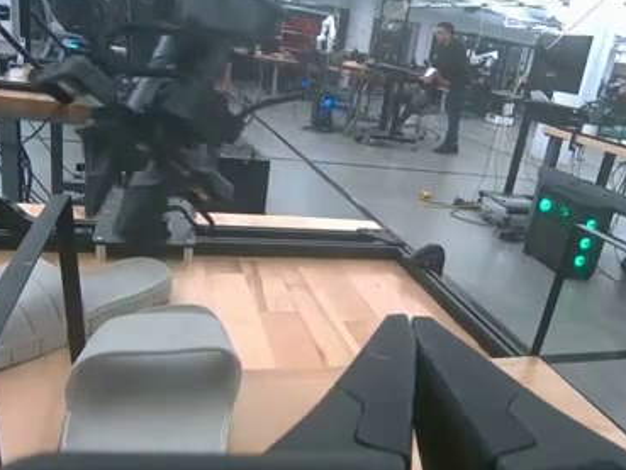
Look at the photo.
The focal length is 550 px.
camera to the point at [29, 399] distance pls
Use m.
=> ~0.429 metres
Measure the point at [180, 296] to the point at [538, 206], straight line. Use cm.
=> ~313.8 centimetres
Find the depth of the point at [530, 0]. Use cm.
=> ~420.0 centimetres
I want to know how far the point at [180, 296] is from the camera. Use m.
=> ~0.620 metres
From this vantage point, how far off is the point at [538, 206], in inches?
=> ~131.3 inches
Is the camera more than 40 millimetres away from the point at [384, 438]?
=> yep
